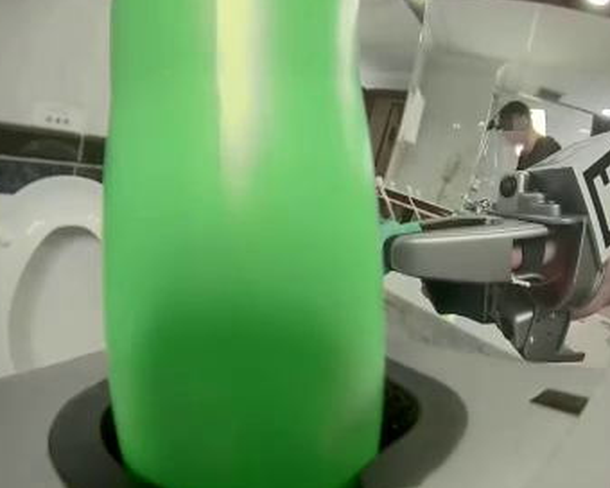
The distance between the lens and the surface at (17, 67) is 0.242 metres.
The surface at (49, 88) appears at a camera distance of 0.310 metres.
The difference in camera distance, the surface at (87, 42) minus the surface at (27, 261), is 0.061 metres.
